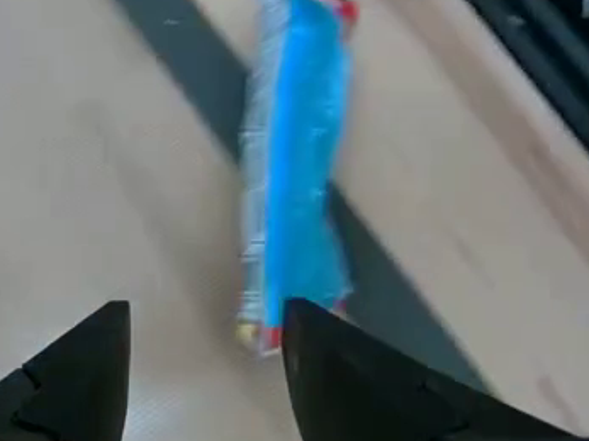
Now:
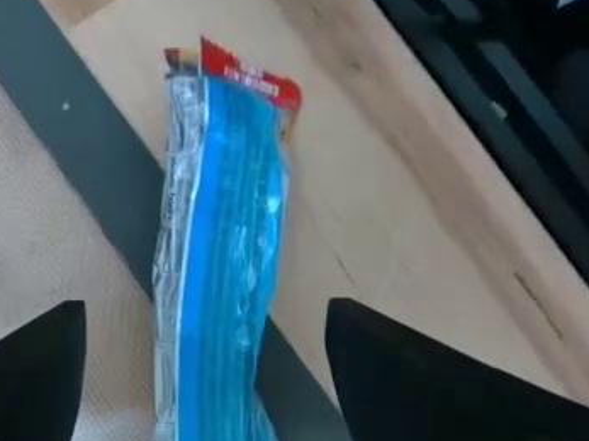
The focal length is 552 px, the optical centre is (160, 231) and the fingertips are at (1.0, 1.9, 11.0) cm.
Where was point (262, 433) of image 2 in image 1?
[332, 252]
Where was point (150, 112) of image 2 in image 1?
[239, 21]
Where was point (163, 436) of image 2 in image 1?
[257, 249]
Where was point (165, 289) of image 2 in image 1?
[253, 146]
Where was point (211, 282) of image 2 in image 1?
[293, 134]
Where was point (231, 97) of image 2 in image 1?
[305, 4]
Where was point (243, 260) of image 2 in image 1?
[316, 123]
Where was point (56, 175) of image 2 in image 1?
[163, 74]
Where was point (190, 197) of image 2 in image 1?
[274, 75]
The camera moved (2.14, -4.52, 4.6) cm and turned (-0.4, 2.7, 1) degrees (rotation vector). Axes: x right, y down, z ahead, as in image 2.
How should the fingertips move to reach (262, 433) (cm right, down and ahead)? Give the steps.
Same point in image 1: (332, 252)
Lens distortion: small
Without the rotation = (332, 252) rotated by (0.4, -2.7, -1) degrees = (304, 245)
Parallax in y = 245 − 433 = -188 px
Pixels from centre = 245 − 231 = 14 px
Depth = (focal length × move down − pixels from centre × move ahead) / parallax = (552 × (-4.52) − 14 × 4.6) / (-188) = (-2495.04 − 64.4) / (-188) = -2559.44 / (-188) = 13.6 cm
Right of the camera = (x − centre x) × depth / focal length = (262 − 160) × 13.6 / 552 = 2.5 cm
Down from the camera = (y − centre y) × depth / focal length = (433 − 231) × 13.6 / 552 = 5.0 cm
Offset = (right, down, depth) − fingertips = (2.5, 5.0, 13.6) − (1.0, 1.9, 11.0) = (1.5, 3.1, 2.6) cm
If I closed now, would that point be between the fingertips? no
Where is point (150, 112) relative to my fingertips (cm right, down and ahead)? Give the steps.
Same point in image 1: (239, 21)
Lens distortion: small
Without the rotation = (239, 21) rotated by (0.4, -2.7, -1) degrees = (209, 17)
Parallax in y = 17 − 112 = -95 px
Pixels from centre = 17 − 231 = -214 px
Depth = (focal length × move down − pixels from centre × move ahead) / parallax = (552 × (-4.52) − (-214) × 4.6) / (-95) = (-2495.04 − (-984.4)) / (-95) = -1510.64 / (-95) = 15.9 cm
Right of the camera = (x − centre x) × depth / focal length = (150 − 160) × 15.9 / 552 = -0.3 cm
Down from the camera = (y − centre y) × depth / focal length = (112 − 231) × 15.9 / 552 = -3.4 cm
Offset = (right, down, depth) − fingertips = (-0.3, -3.4, 15.9) − (1.0, 1.9, 11.0) = (-1.3, -5.3, 4.9) cm
If I closed now, would that point be between the fingertips? no
